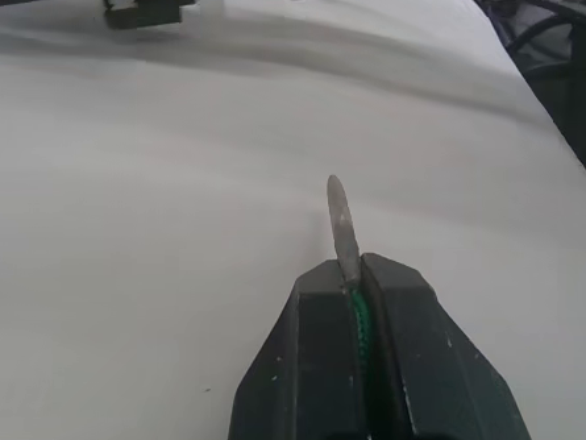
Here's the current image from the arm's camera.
Input: What's the camera depth reading for the surface at (373, 316)? In centimetres, please. No need to be exact. Say it as you would aloud.
Output: Eight centimetres.
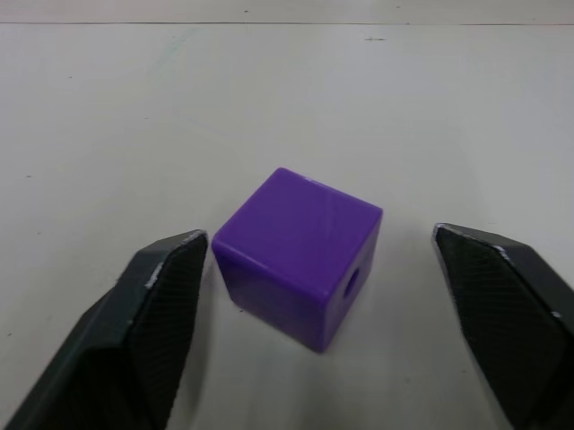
Input: What's the camera depth reading for the surface at (431, 399)? In centimetres, please. No need to be exact. Say it as you would aloud.
Output: Eight centimetres.
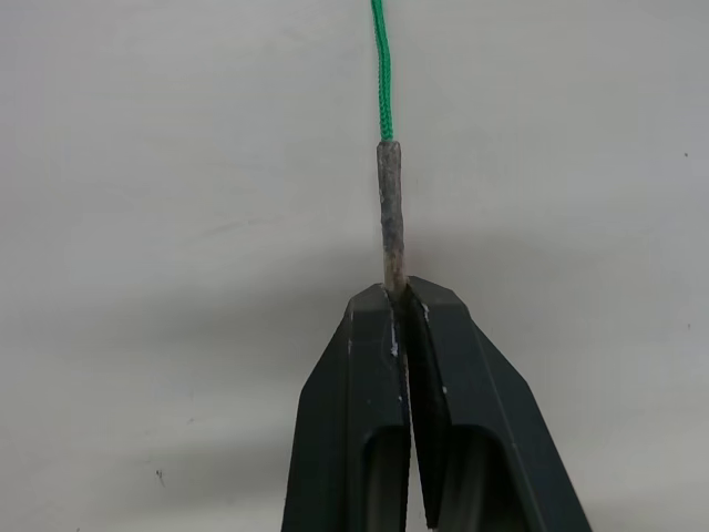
Input: What's the camera depth reading for the surface at (337, 79)? In centimetres, please. No need to be exact. Say it as you would aloud.
Output: Ten centimetres.
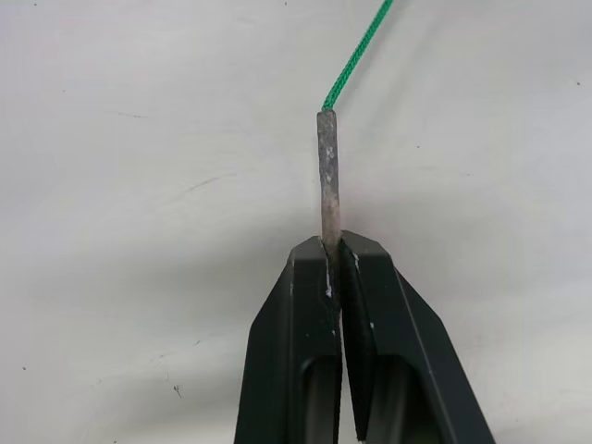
Input: What's the camera depth reading for the surface at (504, 236)? In centimetres, please. No need to be exact. Say it as you would aloud.
Output: Eleven centimetres.
